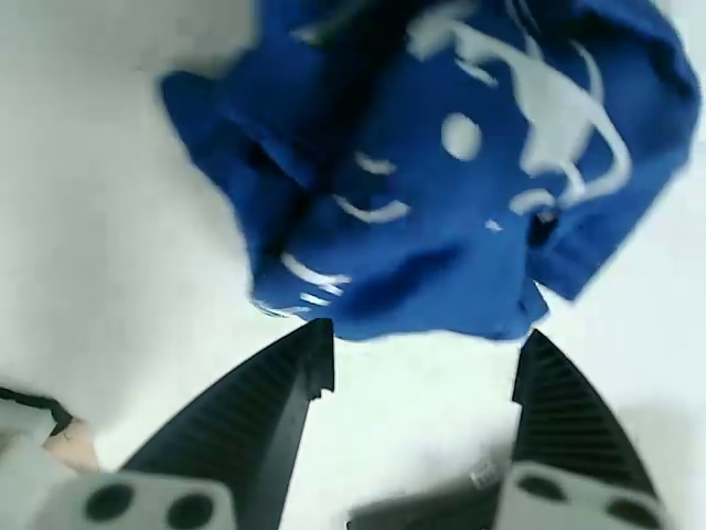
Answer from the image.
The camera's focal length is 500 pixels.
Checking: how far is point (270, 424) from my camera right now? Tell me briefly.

Looking through the camera, point (270, 424) is about 9.6 centimeters away.

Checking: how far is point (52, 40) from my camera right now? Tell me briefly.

Point (52, 40) has a depth from the camera of 17.5 centimeters.

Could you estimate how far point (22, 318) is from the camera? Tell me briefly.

In camera coordinates, point (22, 318) has a depth of 21.3 centimeters.

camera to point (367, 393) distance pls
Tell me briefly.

The camera is separated from point (367, 393) by 24.3 centimeters.

